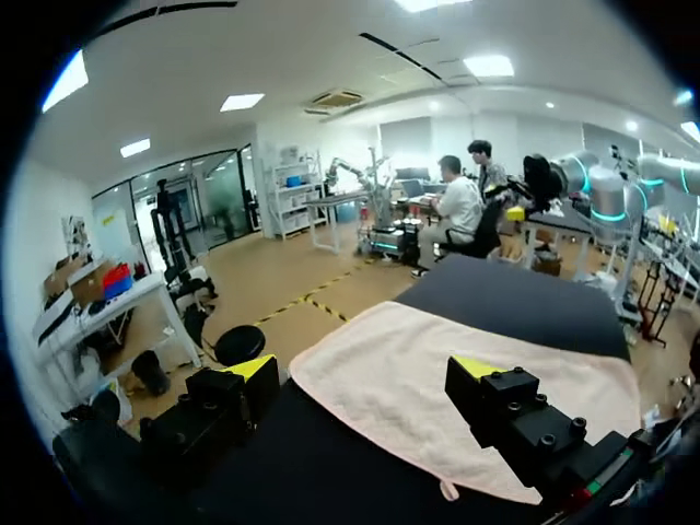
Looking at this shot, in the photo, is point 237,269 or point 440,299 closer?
point 440,299

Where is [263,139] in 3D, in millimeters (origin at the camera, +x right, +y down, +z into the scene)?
(-1727, -2360, 3392)

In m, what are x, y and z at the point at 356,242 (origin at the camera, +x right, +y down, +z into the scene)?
(-0.057, -0.445, 3.506)

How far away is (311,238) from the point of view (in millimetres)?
3952

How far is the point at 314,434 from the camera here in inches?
11.25

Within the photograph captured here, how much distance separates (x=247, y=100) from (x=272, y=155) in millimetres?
1389

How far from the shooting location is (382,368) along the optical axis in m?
0.40

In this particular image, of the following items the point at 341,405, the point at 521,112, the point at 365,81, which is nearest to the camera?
the point at 341,405

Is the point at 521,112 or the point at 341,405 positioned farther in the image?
the point at 521,112

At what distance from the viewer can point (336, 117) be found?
3747 mm

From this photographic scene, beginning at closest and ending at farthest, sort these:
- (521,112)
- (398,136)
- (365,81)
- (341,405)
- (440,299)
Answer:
(341,405)
(440,299)
(365,81)
(521,112)
(398,136)

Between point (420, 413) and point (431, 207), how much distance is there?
2105 millimetres

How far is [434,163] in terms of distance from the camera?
443.9cm

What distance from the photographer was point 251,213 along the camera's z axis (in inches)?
188.69

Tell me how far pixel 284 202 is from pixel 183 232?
2151mm

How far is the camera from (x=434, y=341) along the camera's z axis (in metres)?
0.45

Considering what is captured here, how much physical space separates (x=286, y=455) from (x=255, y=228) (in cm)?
545.6

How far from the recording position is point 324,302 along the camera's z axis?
207.5cm

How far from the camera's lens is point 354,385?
366 millimetres

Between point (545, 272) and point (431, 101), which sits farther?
point (431, 101)

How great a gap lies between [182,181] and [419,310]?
518.3 cm

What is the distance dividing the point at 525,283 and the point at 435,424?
0.56 m

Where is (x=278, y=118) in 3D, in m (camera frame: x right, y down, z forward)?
(-1.494, -2.807, 3.387)
